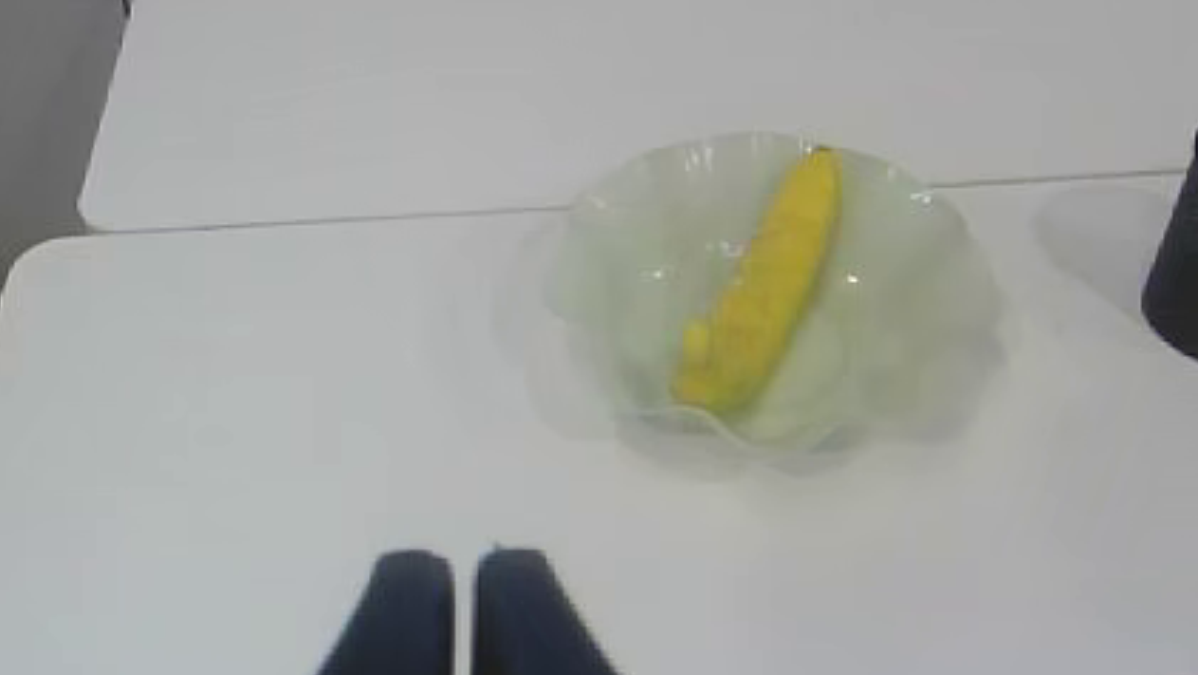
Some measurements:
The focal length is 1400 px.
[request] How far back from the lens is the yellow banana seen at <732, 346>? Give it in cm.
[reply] 66.8
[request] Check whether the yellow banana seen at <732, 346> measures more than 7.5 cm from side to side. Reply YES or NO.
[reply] NO
